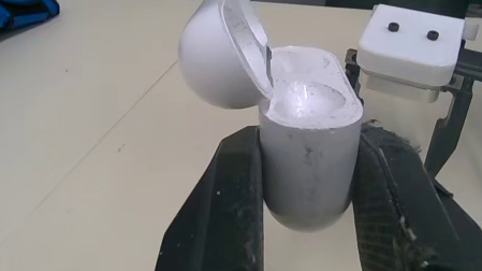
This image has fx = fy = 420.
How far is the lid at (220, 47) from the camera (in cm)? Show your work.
Real span ≈ 2.2 cm
Edges: (202, 3), (246, 107)
Span in the image = √((246 − 202)² + (107 − 3)²) = 113 px
Depth = focal length × real span / span in the image = 420 × 2.2 / 113 = 8.2 cm
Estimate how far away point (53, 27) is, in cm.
55.7
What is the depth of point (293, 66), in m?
0.09
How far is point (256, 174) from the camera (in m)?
0.07
